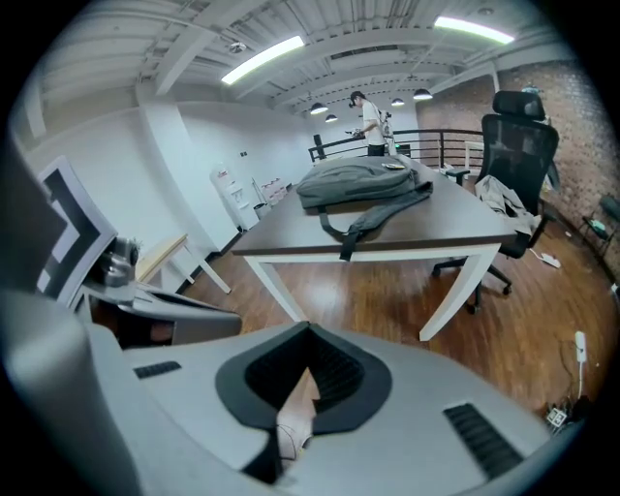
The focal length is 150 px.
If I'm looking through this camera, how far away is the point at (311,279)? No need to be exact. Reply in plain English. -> The distance from the camera to the point at (311,279) is 133cm.
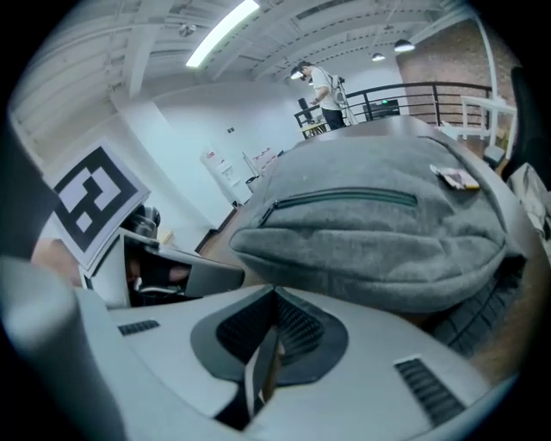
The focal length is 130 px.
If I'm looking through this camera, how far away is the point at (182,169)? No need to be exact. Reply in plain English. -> The distance from the camera to the point at (182,169) is 173cm.
